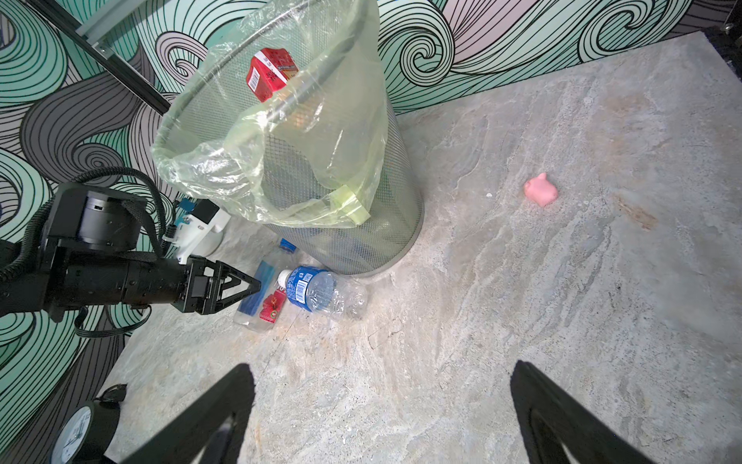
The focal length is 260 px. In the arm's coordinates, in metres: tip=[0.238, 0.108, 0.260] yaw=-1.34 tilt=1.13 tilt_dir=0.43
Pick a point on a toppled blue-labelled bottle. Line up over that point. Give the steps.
Toppled blue-labelled bottle: pixel (323, 292)
Going straight down, the gripper lands at: (468, 409)
Offset right in the picture ≈ -0.172 m
Offset up in the picture ≈ 0.137 m
Picture right, in the arm's axes = (cos(yaw), sin(yaw)) = (cos(-1.34), sin(-1.34)) = (0.229, -0.973)
Picture up, in the arm's axes = (-sin(yaw), cos(yaw)) = (0.973, 0.229)
Move = offset right × picture right + offset up × picture up = -0.172 × (0.229, -0.973) + 0.137 × (0.973, 0.229) = (0.094, 0.199) m
New position = tip + move = (0.238, 0.108) + (0.094, 0.199) = (0.332, 0.307) m
Length of the move = √(0.094² + 0.199²) = 0.220 m
Lined up before the move (within 0.02 m)? 0.220 ≥ 0.02, so no
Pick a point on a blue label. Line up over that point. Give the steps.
Blue label: pixel (302, 274)
Going straight down, the gripper lands at: (468, 409)
Offset right in the picture ≈ -0.207 m
Offset up in the picture ≈ 0.166 m
Picture right, in the arm's axes = (cos(yaw), sin(yaw)) = (cos(-1.34), sin(-1.34)) = (0.229, -0.973)
Picture up, in the arm's axes = (-sin(yaw), cos(yaw)) = (0.973, 0.229)
Move = offset right × picture right + offset up × picture up = -0.207 × (0.229, -0.973) + 0.166 × (0.973, 0.229) = (0.114, 0.239) m
New position = tip + move = (0.238, 0.108) + (0.114, 0.239) = (0.352, 0.347) m
Length of the move = √(0.114² + 0.239²) = 0.265 m
Lined up before the move (within 0.02 m)? 0.265 ≥ 0.02, so no
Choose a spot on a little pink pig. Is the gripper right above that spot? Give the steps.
Little pink pig: pixel (539, 190)
Going straight down, the gripper lands at: (468, 409)
Offset right in the picture ≈ 0.143 m
Offset up in the picture ≈ 0.230 m
Picture right, in the arm's axes = (cos(yaw), sin(yaw)) = (cos(-1.34), sin(-1.34)) = (0.229, -0.973)
Picture up, in the arm's axes = (-sin(yaw), cos(yaw)) = (0.973, 0.229)
Move = offset right × picture right + offset up × picture up = 0.143 × (0.229, -0.973) + 0.230 × (0.973, 0.229) = (0.257, -0.086) m
New position = tip + move = (0.238, 0.108) + (0.257, -0.086) = (0.495, 0.022) m
Length of the move = √(0.257² + (-0.086)²) = 0.271 m
Lined up (within 0.02 m)? 0.271 ≥ 0.02, so no
